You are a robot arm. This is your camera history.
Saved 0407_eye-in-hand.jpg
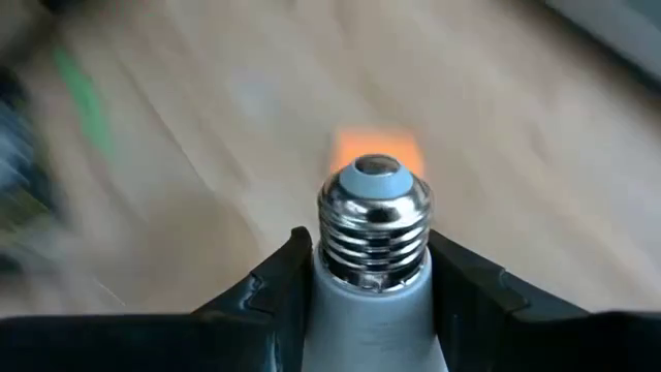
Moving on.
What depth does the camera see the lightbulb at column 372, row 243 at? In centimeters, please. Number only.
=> 7.3
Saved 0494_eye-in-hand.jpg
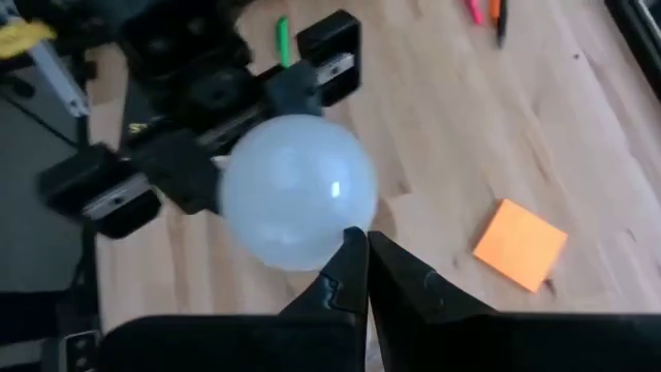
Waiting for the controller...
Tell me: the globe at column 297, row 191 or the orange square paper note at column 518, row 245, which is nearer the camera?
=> globe
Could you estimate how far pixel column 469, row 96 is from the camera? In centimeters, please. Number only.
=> 42.4
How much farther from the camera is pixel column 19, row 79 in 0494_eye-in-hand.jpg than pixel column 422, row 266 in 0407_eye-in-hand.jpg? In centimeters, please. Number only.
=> 137.6
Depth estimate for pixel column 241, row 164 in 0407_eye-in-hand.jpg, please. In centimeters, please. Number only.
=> 37.0
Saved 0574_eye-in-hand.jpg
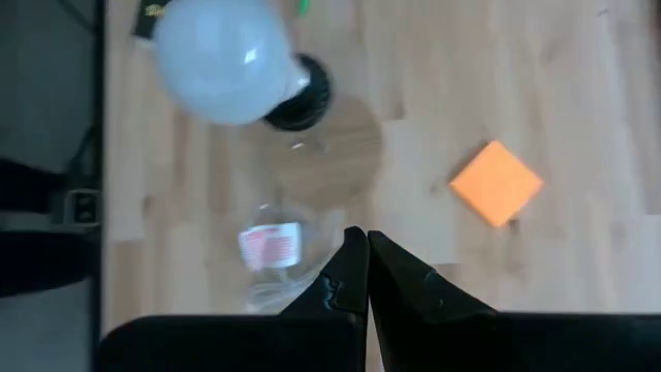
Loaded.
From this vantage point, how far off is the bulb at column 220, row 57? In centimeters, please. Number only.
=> 13.1
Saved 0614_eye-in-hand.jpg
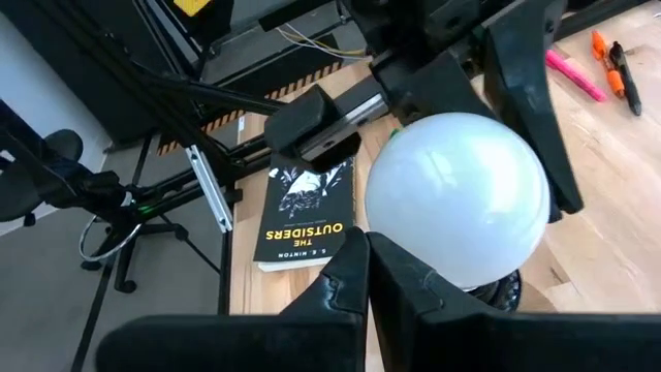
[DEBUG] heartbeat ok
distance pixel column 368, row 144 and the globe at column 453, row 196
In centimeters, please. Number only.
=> 44.8
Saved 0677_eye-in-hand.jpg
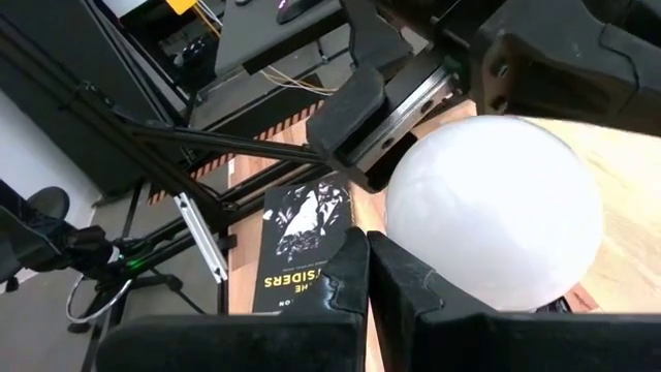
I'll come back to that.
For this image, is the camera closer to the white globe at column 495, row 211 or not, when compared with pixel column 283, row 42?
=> yes
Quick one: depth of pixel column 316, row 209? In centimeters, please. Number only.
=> 50.5
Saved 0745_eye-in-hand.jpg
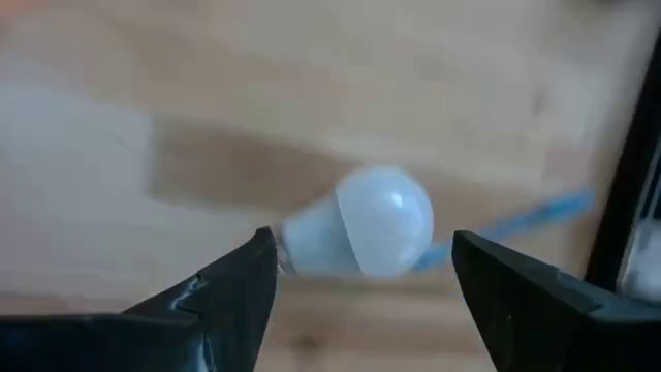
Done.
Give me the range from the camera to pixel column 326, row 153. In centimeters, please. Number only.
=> 19.9
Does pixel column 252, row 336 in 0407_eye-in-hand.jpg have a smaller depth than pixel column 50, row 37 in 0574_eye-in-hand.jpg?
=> yes
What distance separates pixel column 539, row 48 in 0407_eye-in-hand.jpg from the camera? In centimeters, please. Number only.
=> 32.7
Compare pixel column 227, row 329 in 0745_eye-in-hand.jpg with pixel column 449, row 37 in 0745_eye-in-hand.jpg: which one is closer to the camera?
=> pixel column 227, row 329 in 0745_eye-in-hand.jpg
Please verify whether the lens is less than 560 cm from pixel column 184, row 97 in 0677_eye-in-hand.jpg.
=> yes
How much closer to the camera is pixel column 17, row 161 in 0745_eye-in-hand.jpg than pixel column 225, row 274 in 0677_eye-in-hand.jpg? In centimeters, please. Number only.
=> 36.7
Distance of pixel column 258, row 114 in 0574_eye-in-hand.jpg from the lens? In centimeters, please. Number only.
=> 14.9
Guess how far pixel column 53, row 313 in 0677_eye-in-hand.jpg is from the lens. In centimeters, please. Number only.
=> 204.7
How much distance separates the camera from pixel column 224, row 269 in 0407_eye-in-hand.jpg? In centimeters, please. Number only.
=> 34.6
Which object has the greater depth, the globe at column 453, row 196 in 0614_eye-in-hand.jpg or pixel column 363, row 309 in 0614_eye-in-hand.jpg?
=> globe at column 453, row 196 in 0614_eye-in-hand.jpg
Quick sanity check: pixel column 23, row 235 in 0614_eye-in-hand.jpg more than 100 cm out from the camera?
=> yes
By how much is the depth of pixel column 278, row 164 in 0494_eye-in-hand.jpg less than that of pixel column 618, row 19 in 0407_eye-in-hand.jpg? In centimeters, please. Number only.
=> 19.4
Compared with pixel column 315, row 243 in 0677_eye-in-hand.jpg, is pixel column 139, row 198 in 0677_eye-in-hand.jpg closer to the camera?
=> no
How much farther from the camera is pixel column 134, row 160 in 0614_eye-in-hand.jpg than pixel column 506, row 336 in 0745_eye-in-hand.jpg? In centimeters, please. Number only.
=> 251.6
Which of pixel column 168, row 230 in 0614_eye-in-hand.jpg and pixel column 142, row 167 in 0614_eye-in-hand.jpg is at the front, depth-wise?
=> pixel column 168, row 230 in 0614_eye-in-hand.jpg
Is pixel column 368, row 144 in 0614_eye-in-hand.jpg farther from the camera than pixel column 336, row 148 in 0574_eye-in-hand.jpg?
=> yes
